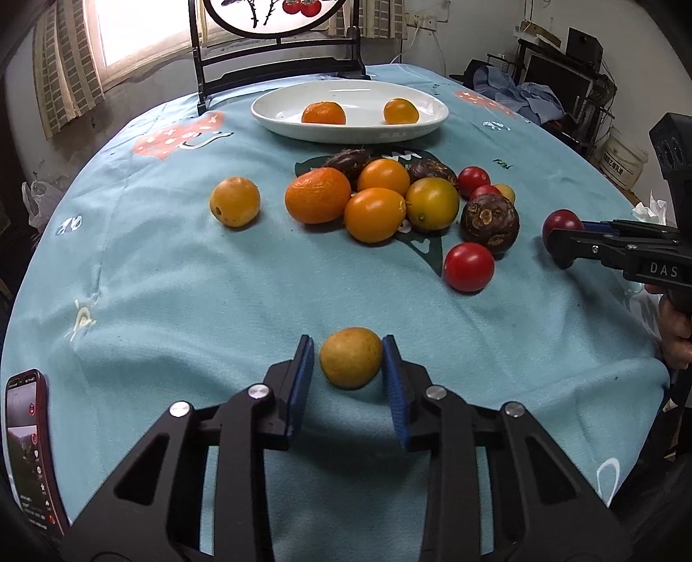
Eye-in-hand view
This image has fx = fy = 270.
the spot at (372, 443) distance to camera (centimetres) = 9.5
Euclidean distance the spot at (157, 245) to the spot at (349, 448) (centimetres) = 19.2
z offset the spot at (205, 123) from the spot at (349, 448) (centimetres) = 22.8
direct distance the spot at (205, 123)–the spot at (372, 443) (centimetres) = 44.6
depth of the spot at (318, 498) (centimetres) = 8.2
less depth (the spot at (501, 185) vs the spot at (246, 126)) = spot at (501, 185)
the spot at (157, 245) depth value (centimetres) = 16.9
